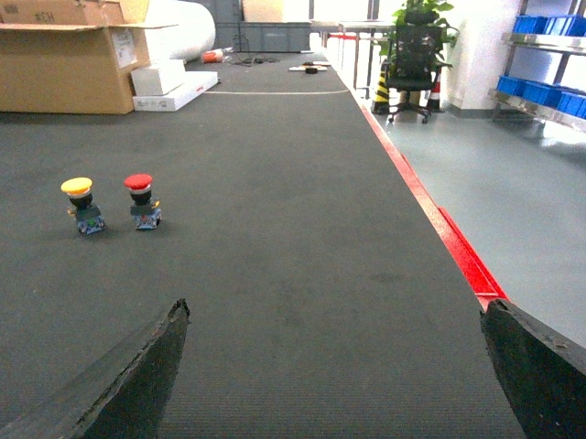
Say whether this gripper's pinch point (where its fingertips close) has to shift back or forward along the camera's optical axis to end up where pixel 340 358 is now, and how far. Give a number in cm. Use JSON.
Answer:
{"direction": "forward", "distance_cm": 25.4}

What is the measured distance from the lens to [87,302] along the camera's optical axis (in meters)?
0.416

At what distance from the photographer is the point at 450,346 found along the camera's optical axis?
0.368m

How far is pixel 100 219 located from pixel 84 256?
68 millimetres

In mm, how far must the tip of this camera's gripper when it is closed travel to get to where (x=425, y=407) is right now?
270

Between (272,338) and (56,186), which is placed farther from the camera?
(56,186)

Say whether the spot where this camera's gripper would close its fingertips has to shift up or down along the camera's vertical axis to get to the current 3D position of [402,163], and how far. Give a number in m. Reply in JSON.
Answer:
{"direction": "up", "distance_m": 0.166}

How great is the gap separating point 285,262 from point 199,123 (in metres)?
0.728

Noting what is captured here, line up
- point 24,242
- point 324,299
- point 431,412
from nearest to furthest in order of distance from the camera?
1. point 431,412
2. point 324,299
3. point 24,242

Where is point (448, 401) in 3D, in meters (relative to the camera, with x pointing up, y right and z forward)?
(-0.152, 0.130, 0.319)

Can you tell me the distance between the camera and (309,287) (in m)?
0.442

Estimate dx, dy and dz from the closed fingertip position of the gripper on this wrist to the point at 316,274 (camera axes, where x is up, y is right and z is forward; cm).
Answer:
(-3.7, 1.3, 36.3)

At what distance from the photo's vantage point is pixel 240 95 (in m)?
1.428

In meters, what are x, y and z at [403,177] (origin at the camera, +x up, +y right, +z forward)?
(0.102, 0.212, 0.749)

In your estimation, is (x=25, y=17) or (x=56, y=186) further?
(x=25, y=17)

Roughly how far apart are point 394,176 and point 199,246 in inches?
16.98

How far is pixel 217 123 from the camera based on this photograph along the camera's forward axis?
42.36 inches

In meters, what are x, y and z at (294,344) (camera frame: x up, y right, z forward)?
(-0.117, -0.005, 0.368)

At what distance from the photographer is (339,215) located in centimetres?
60.4

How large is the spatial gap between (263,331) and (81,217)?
328 millimetres

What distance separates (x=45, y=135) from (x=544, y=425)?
1.164m

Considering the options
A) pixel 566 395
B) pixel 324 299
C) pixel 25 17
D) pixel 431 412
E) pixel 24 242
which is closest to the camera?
pixel 566 395

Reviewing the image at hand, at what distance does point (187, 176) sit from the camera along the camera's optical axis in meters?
0.738

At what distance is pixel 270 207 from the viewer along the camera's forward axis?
0.623 meters

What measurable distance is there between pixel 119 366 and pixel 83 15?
1264 mm

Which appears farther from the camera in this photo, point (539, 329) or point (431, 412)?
point (431, 412)

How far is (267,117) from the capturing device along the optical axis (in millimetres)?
1131
